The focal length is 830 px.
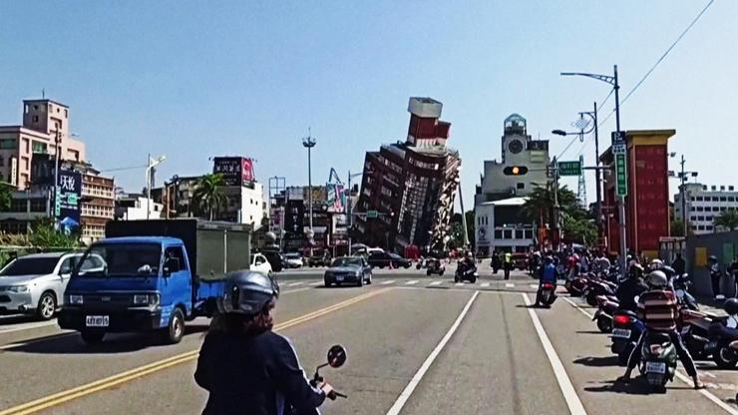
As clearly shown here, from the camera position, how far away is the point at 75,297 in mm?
15422

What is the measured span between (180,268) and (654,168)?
57.8m

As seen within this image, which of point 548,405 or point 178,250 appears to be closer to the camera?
point 548,405

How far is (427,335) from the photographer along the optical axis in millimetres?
18359

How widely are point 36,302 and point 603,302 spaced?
13981mm

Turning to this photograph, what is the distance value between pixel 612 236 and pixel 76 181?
4795 cm

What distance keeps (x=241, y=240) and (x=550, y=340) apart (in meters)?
8.56

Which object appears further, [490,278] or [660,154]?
[660,154]

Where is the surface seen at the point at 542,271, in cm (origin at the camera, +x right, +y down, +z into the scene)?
(586, 218, 2823)

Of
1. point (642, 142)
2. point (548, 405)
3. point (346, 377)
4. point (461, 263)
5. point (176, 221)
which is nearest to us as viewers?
point (548, 405)

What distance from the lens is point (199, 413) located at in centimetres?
925

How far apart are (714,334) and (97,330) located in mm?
10808

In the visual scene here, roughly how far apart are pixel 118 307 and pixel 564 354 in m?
8.27

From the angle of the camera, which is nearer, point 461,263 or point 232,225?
point 232,225

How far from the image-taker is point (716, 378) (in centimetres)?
1260

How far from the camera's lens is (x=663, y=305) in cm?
1135

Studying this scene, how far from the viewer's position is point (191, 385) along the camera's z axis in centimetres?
1116

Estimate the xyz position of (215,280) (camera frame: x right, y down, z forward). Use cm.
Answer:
(-348, 166, 1894)

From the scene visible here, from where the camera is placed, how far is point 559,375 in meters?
12.7

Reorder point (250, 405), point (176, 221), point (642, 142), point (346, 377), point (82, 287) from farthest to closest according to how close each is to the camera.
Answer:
1. point (642, 142)
2. point (176, 221)
3. point (82, 287)
4. point (346, 377)
5. point (250, 405)

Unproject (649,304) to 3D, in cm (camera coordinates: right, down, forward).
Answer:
(384, 133, 1142)

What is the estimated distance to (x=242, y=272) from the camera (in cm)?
434

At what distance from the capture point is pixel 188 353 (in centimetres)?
1460
